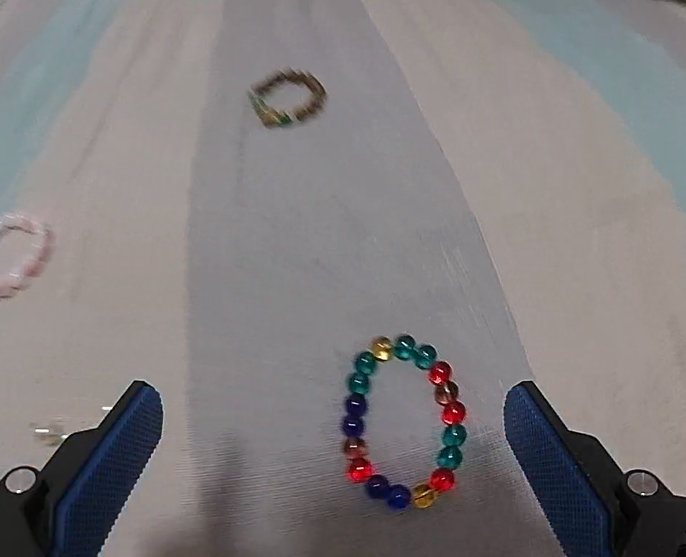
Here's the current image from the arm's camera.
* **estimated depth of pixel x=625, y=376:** 6.9 inches.
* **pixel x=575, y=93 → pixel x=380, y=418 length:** 10.8 inches.
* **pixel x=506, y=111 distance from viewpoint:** 10.7 inches.
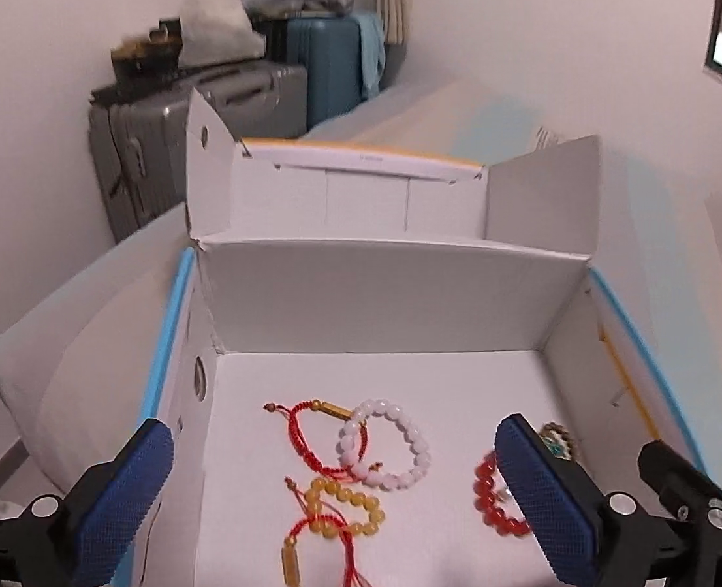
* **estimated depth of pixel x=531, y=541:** 9.5 inches.
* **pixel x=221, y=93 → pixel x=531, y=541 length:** 30.7 inches.
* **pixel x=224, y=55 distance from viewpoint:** 26.5 inches.
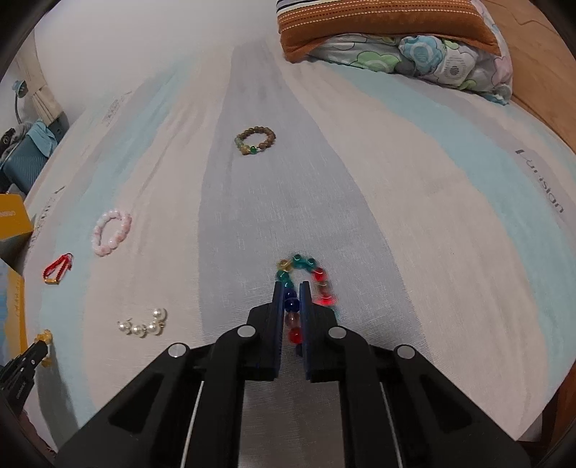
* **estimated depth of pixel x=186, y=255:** 6.8 inches.
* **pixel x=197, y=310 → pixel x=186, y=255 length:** 2.0 inches.
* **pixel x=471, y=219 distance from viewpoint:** 6.5 inches.
